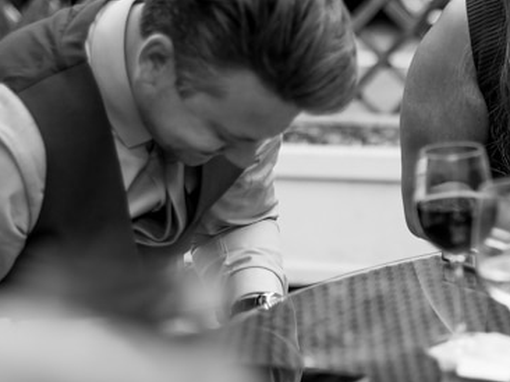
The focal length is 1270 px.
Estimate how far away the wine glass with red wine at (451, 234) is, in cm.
135.3
